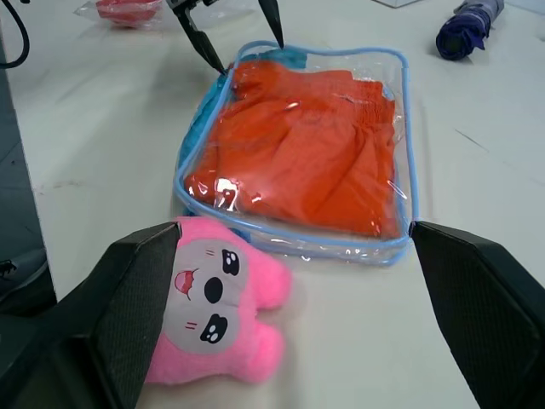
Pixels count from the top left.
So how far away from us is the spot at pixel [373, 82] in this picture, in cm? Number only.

33.7

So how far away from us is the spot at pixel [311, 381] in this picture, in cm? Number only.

19.2

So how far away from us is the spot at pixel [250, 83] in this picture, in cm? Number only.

32.1

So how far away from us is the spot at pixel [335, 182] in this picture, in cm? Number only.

25.4

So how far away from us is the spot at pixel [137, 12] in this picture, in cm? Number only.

46.2

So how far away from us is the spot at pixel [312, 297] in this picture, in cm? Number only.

22.5

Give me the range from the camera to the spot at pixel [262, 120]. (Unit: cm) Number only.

28.9

